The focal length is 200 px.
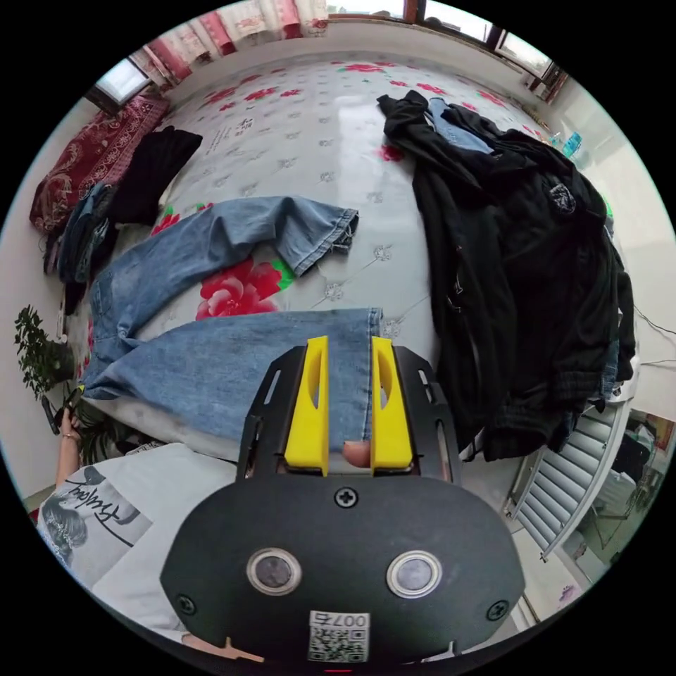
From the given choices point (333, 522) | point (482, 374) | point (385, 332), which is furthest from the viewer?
point (385, 332)

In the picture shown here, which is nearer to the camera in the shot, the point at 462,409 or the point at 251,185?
the point at 462,409

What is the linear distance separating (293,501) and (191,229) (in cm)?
58.7

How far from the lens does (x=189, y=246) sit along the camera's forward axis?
0.37 meters

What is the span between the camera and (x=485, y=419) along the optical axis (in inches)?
9.71

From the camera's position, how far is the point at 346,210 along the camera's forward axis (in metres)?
0.34

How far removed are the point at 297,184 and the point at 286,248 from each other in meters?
0.20

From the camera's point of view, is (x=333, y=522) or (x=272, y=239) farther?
(x=272, y=239)

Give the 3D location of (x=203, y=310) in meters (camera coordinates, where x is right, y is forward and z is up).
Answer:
(-0.309, 0.384, 0.079)

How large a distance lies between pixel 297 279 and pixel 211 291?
0.21 meters

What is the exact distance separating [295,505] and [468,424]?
31.1 cm

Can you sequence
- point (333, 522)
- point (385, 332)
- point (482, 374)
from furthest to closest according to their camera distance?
point (385, 332) → point (482, 374) → point (333, 522)

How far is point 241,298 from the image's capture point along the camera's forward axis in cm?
37.7

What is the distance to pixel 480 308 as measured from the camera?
254mm

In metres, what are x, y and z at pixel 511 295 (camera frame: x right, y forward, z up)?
(0.310, 0.269, 0.089)

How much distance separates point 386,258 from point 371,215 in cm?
10.8

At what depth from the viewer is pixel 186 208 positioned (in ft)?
1.29

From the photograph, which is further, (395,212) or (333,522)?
(395,212)

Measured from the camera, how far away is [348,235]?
1.154 ft

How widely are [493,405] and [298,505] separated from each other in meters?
0.32

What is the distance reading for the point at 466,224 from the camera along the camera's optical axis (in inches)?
12.11

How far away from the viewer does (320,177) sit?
0.37m

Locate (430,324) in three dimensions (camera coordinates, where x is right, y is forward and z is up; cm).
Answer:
(17.6, 35.7, 3.9)
